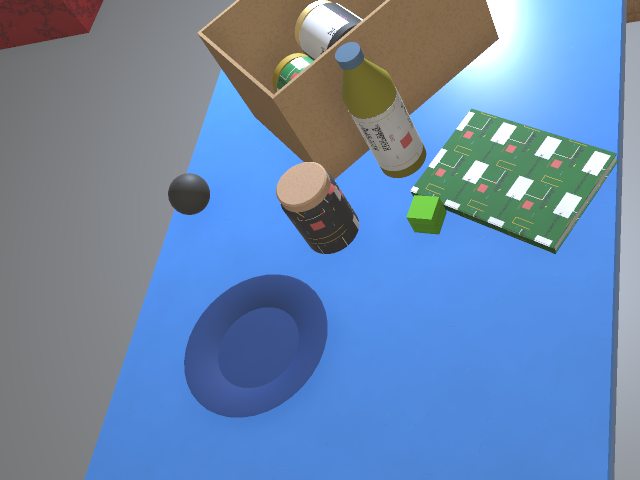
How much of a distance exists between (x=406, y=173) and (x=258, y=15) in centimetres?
30.2

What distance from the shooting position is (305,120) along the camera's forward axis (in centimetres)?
108.3

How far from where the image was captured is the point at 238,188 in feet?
4.027

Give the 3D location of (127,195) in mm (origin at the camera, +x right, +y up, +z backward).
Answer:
(-551, 127, -2564)

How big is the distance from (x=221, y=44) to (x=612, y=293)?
0.600m

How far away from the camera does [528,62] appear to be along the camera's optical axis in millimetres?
1145

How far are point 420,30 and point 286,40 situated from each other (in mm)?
224

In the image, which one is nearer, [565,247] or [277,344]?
[565,247]

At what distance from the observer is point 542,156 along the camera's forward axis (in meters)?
1.037

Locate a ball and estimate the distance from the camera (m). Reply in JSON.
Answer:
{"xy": [189, 194], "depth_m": 1.190}

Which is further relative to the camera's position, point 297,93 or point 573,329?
point 297,93

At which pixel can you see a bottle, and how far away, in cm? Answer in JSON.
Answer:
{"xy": [379, 113], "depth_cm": 103.0}

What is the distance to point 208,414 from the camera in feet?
3.410

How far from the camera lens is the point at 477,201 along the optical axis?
1.038 m

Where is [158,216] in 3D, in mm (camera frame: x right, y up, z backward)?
(-444, 65, -2463)

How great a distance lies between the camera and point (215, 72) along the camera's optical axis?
8.918 feet

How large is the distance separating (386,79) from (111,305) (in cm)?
150.5

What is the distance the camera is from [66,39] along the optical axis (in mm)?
3161

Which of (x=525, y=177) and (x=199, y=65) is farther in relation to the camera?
(x=199, y=65)
